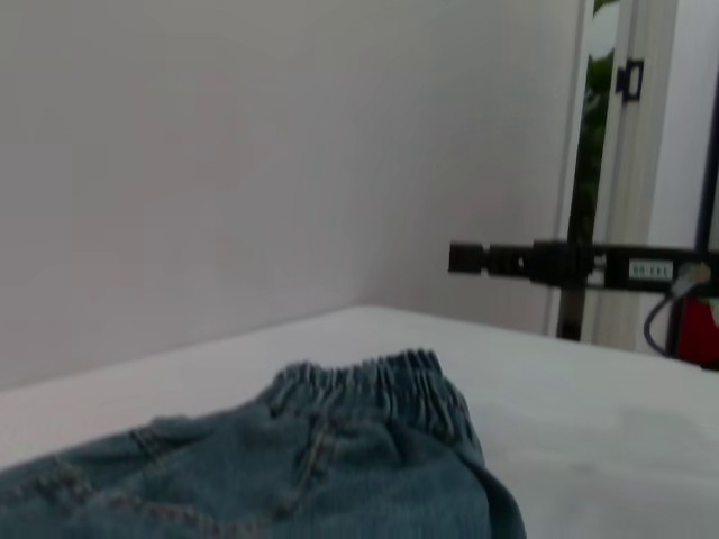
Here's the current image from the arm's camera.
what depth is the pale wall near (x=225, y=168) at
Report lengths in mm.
609
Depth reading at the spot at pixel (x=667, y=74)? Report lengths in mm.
1440
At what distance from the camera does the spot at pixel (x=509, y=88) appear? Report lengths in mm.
1057
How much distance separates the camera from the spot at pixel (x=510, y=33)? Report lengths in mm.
1032
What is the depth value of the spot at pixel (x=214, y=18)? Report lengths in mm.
574
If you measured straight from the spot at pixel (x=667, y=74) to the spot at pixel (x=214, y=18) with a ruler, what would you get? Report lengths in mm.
1179
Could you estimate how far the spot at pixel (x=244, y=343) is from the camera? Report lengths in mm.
611
